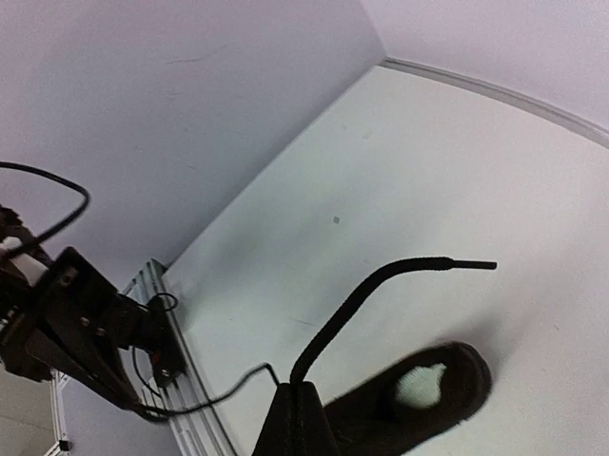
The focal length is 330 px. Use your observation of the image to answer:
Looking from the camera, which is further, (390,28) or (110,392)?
(390,28)

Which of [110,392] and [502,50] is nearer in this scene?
[110,392]

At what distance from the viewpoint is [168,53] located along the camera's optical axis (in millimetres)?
497

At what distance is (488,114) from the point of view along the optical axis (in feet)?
1.537

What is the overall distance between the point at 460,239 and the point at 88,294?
418 millimetres

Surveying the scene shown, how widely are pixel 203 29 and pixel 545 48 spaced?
58.6 cm

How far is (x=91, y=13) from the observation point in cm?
38.8

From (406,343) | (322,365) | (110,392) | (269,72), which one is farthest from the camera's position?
(269,72)

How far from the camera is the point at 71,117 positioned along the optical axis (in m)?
0.462

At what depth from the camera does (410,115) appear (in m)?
0.560

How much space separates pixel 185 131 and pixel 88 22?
0.283m

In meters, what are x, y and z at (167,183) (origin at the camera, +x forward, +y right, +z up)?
(0.624, -0.262, 0.091)

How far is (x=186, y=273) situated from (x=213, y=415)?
30.9 cm

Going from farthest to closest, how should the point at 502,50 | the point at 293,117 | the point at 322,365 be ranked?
1. the point at 293,117
2. the point at 502,50
3. the point at 322,365

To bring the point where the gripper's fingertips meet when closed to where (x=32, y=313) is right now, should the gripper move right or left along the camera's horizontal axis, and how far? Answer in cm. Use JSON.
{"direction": "left", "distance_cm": 17.5}

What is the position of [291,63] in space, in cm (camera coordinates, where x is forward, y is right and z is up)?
(63.0, -1.2, 34.8)

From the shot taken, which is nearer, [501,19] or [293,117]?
[501,19]

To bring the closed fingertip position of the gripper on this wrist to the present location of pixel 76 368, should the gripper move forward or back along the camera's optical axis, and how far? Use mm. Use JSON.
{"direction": "forward", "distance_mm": 59}

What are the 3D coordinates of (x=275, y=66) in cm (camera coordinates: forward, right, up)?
(61.6, -4.5, 33.2)

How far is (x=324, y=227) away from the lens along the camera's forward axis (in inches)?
20.83

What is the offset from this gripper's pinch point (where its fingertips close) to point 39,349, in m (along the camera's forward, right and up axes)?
(0.056, -0.162, -0.023)

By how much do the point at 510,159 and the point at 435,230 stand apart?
0.166 metres

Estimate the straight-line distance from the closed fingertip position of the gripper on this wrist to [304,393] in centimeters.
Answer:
1.3

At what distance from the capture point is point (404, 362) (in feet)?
0.925

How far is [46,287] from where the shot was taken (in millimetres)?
173

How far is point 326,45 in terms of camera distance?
0.645m

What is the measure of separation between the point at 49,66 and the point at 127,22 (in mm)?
156
